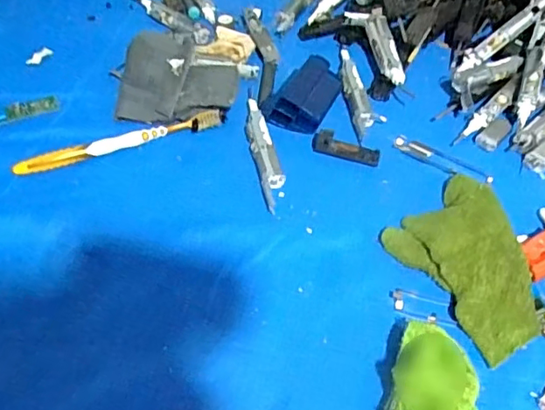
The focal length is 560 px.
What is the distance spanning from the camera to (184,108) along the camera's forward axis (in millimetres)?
523

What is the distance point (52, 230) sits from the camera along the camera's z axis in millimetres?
437

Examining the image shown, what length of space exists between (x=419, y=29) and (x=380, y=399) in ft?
1.279

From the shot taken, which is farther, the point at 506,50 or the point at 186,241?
the point at 506,50

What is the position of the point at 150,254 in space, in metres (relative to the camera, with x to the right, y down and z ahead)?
(-0.094, 0.038, 0.430)

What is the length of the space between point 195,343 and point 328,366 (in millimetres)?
93

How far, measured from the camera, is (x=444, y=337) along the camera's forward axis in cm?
37.5

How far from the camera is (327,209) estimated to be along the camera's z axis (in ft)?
1.537

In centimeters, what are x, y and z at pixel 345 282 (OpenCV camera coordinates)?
(5.6, 5.9, 42.6)

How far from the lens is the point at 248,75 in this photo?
0.557 metres

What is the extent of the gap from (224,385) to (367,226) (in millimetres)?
173

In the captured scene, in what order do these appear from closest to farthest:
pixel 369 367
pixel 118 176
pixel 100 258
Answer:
pixel 369 367, pixel 100 258, pixel 118 176

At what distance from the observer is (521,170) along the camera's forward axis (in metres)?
0.511

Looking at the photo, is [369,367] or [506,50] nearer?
[369,367]

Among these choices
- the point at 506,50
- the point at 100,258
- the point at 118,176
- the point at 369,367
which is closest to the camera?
the point at 369,367

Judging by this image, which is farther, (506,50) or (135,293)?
(506,50)

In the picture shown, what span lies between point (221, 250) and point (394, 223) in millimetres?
143

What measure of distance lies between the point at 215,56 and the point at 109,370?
0.325 metres

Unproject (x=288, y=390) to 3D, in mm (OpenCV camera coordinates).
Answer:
(10, 122, 372)

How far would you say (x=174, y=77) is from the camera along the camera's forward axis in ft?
1.728

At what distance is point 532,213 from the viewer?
1.578 ft

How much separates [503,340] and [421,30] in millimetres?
338

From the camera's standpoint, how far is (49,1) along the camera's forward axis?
2.067 ft
